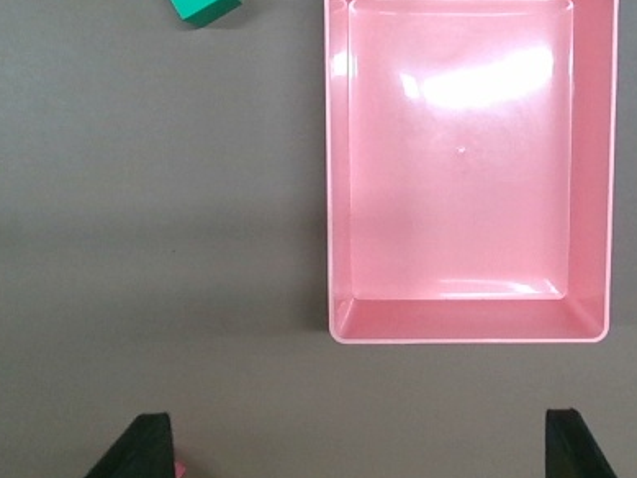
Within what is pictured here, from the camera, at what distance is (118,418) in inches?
28.07

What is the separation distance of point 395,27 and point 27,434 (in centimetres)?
57.5

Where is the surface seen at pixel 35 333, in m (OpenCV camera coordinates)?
(-0.290, 0.096, 0.707)

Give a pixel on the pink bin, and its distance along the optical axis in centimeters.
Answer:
(467,334), 55.5 centimeters

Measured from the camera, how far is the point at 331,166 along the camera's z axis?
0.543m

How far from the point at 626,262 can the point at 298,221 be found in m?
0.331

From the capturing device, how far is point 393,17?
23.27 inches

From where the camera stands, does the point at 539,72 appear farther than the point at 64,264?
No

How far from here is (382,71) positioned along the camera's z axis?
0.604 m

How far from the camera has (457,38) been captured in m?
0.586

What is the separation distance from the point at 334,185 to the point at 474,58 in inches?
7.43

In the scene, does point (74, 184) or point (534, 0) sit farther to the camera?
point (74, 184)

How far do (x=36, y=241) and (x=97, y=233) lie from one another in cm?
6.4

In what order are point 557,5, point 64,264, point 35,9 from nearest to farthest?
point 557,5 < point 35,9 < point 64,264

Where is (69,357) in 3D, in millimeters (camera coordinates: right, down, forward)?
(-256, 122, 707)

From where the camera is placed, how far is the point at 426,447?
67.1cm

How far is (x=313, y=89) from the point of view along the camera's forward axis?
0.617 m

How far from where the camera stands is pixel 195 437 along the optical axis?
2.313 feet
